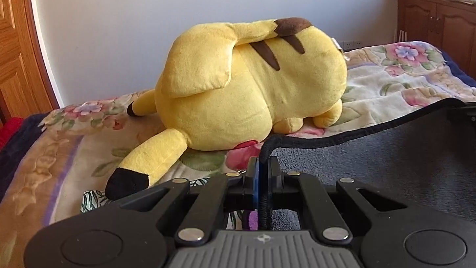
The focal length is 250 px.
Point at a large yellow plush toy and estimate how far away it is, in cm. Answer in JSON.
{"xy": [256, 82], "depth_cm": 43.7}
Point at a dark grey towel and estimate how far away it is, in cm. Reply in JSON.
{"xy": [387, 157], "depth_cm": 20.8}
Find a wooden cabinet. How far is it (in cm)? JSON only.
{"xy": [459, 36], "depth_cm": 105.7}
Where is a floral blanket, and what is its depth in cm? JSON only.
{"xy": [393, 71], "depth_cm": 70.6}
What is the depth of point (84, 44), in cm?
117.4
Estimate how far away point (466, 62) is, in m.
1.048
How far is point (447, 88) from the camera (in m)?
0.597
